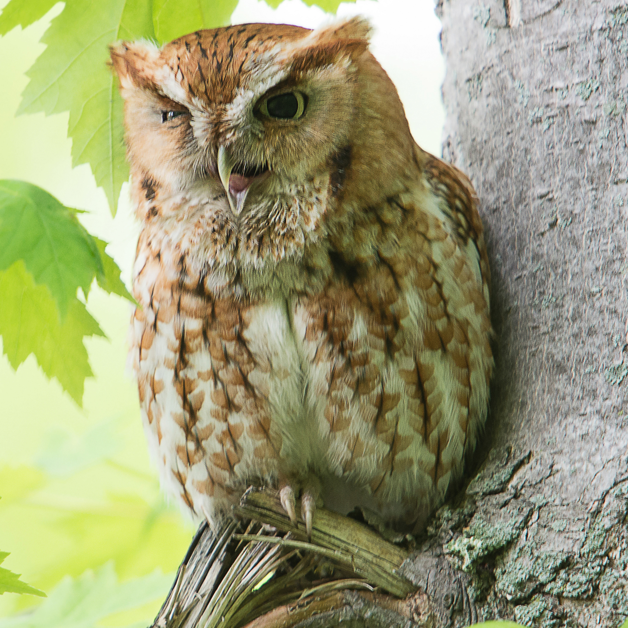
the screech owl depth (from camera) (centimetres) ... 34.5
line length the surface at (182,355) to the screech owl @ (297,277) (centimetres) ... 4.7
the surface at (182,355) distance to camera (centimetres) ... 35.9
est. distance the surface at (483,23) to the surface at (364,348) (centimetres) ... 12.7
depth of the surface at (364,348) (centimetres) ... 33.9
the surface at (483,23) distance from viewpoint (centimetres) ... 37.7
